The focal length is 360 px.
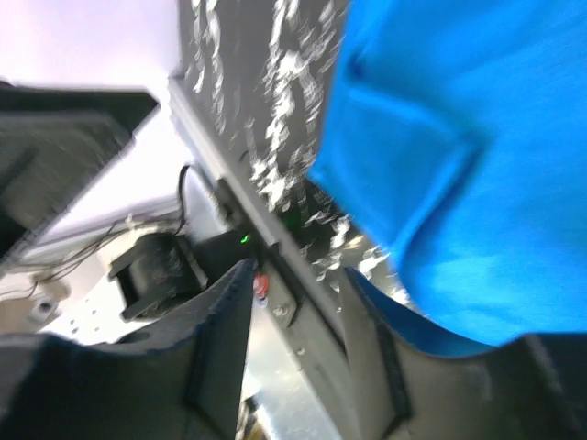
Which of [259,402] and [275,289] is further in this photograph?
[259,402]

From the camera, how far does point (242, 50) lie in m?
0.31

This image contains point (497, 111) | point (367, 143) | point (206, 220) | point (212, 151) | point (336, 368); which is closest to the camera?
point (497, 111)

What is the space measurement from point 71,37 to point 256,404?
716 millimetres

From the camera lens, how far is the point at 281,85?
0.913 ft

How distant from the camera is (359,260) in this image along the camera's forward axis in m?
0.26

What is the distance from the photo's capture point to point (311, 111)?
0.834 feet

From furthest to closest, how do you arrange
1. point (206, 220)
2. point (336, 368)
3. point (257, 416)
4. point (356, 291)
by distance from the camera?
point (257, 416) > point (206, 220) > point (336, 368) > point (356, 291)

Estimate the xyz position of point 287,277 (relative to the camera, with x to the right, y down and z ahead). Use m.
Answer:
(-0.010, 0.058, 0.389)

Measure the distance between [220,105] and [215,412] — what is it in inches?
14.23

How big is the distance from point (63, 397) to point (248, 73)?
0.32 meters

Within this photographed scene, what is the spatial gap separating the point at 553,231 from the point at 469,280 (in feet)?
0.17

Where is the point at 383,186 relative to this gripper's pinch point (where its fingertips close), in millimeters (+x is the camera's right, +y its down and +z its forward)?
(52, -41, 61)

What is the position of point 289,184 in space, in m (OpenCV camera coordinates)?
(-0.007, -0.035, 0.319)

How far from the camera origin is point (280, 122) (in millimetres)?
297

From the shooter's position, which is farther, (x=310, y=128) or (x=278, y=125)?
(x=278, y=125)

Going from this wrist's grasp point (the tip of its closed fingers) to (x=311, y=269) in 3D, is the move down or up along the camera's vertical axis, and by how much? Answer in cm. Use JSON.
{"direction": "down", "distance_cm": 2.2}

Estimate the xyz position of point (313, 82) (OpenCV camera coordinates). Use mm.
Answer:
(11, -96, 242)

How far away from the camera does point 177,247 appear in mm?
374

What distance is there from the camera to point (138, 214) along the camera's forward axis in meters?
0.72

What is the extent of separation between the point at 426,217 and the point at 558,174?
0.06m

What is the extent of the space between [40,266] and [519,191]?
80.3 centimetres

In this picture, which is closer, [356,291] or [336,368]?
[356,291]

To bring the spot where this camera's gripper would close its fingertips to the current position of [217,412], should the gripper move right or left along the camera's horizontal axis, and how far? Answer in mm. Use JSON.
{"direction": "left", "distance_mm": 19}

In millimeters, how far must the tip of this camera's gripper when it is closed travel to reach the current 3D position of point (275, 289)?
269

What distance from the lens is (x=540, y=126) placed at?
130 millimetres

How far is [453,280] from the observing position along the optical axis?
0.19 m
